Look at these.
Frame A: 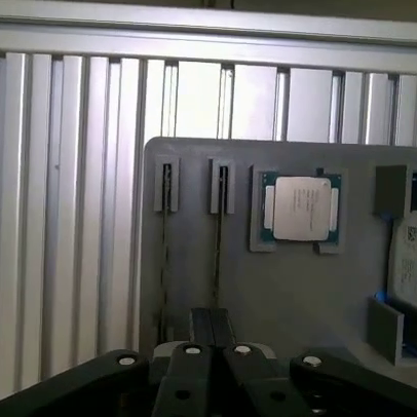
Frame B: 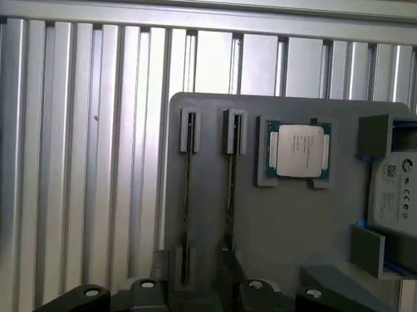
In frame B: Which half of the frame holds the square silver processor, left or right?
right
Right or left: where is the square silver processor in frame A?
right
